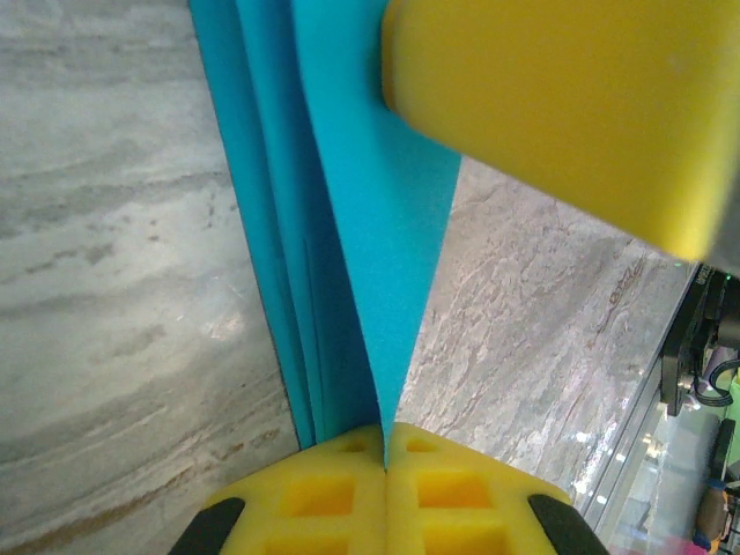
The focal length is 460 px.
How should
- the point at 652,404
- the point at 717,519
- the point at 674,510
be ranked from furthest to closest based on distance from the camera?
the point at 717,519, the point at 674,510, the point at 652,404

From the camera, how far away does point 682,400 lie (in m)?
0.33

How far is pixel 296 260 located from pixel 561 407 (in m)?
0.14

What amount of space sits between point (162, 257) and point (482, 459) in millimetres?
57

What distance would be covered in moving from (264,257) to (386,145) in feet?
0.08

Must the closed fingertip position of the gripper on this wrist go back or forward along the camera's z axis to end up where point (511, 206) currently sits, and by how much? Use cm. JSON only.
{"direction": "forward", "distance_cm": 2.9}

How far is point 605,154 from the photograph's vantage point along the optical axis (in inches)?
1.75

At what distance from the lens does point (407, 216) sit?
0.07 meters

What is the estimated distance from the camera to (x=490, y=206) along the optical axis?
0.11 metres

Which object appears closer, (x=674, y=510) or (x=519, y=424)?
(x=519, y=424)

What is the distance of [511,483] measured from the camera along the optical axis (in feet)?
0.22

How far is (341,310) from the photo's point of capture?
0.08 m

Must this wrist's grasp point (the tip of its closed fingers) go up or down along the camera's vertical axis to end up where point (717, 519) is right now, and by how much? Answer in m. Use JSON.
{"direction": "down", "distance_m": 0.279}

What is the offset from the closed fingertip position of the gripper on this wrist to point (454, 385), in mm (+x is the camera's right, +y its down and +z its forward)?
(19, -8, 23)

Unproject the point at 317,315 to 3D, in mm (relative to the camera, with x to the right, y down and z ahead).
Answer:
(-10, 6, 76)

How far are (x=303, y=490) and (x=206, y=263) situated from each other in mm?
39

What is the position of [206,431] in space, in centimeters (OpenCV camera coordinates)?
(-2.5, 2.3, 6.7)

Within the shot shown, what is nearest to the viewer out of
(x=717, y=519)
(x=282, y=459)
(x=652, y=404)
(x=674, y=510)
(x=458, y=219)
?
(x=282, y=459)

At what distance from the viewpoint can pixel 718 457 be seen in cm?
61.3

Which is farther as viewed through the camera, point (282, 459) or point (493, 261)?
point (493, 261)

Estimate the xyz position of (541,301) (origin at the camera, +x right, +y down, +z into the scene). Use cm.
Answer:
(5.3, 0.7, 14.5)

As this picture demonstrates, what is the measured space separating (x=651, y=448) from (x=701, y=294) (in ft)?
0.39

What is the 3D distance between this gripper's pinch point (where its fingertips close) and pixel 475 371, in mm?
40

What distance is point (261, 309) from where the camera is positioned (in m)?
0.07

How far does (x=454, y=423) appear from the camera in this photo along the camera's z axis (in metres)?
0.12

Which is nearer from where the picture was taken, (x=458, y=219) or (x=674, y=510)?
(x=458, y=219)

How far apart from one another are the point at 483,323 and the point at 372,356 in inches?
2.11
